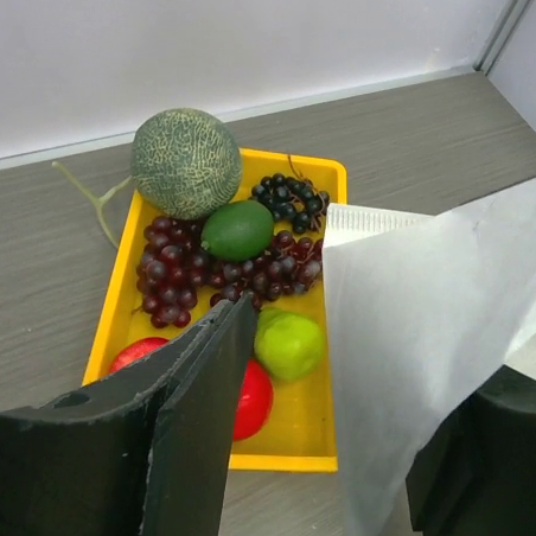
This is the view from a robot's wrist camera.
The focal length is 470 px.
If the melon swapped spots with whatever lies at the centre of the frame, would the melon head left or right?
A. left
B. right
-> B. right
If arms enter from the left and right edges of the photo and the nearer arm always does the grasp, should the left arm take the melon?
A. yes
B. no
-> A. yes
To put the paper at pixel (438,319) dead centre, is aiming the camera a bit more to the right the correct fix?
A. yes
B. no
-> A. yes
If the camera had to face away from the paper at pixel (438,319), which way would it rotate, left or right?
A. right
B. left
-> B. left
